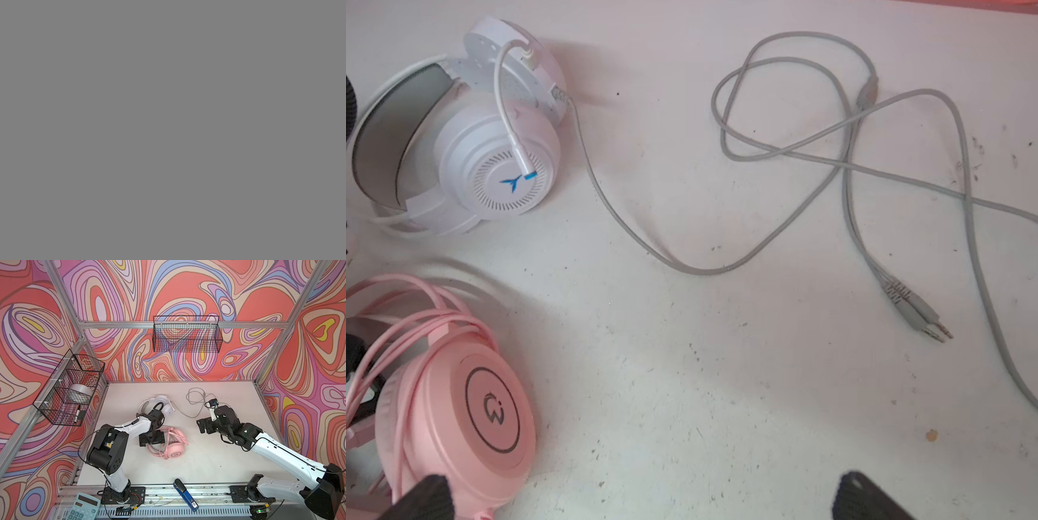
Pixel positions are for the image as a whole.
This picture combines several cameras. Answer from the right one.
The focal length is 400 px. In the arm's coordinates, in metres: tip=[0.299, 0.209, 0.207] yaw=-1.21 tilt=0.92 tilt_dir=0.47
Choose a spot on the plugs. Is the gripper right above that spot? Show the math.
Plugs: pixel (917, 313)
Going straight down, the gripper lands at: (682, 479)
Error right in the image ≈ 0.171 m
Error up in the image ≈ 0.097 m
Image right, in the arm's axes = (cos(yaw), sin(yaw)) = (cos(-1.21), sin(-1.21)) = (0.353, -0.936)
Image up, in the arm's axes = (-sin(yaw), cos(yaw)) = (0.936, 0.353)
Move = error right · image right + error up · image up = 0.171 · (0.353, -0.936) + 0.097 · (0.936, 0.353) = (0.151, -0.126) m
New position = tip + move = (0.299, 0.209) + (0.151, -0.126) = (0.450, 0.083) m
Length of the move = √(0.151² + (-0.126)²) = 0.197 m
Lined up (within 0.02 m)? 0.197 ≥ 0.02, so no
